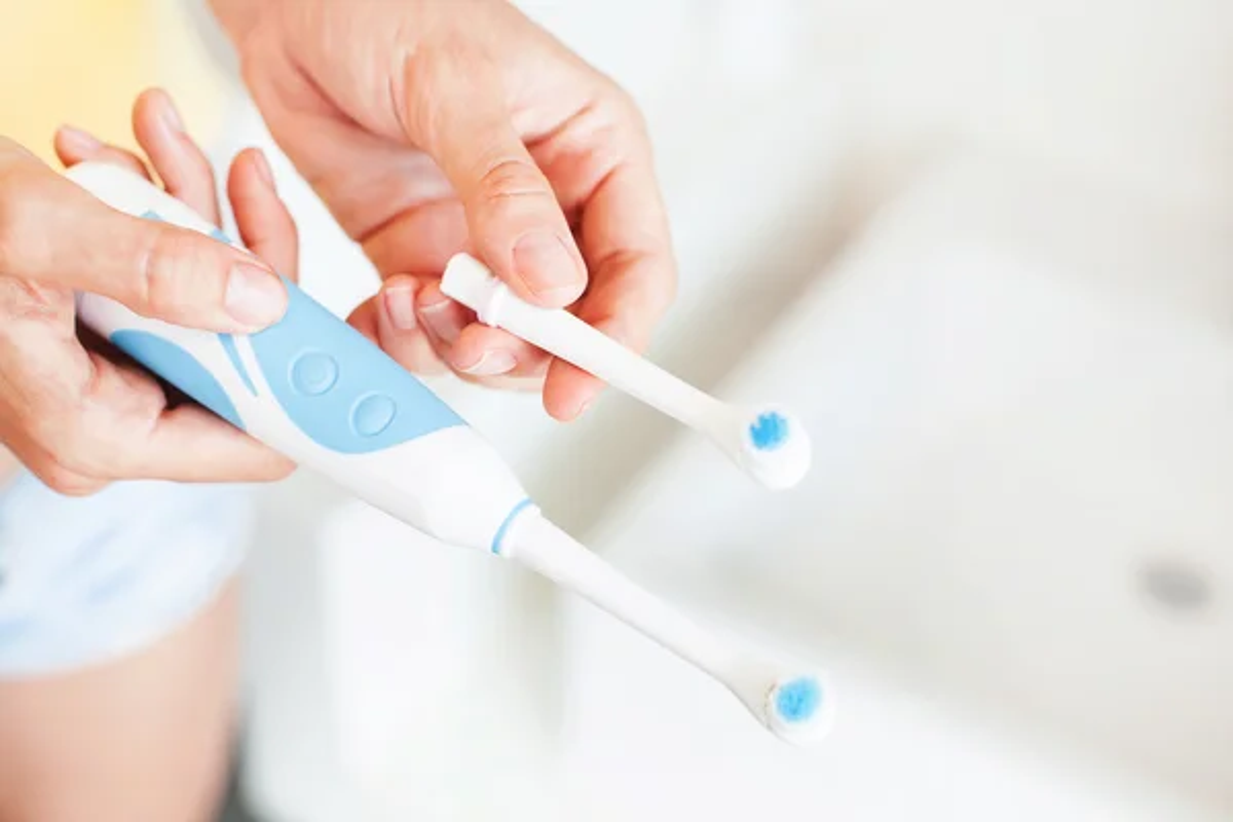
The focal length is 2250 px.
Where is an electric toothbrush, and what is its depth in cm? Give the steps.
Position in the image: (405, 453)
Endpoints: (72, 175), (825, 730)
Size in pixels = √((825 − 72)² + (730 − 175)²) = 935 px
Physical size ≈ 21.5 cm
Distance from the camera = focal length × physical size / size in pixels = 2250 × 21.5 / 935 = 51.7 cm
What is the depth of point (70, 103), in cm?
71.6
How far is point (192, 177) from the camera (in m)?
0.622
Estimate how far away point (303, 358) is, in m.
0.524
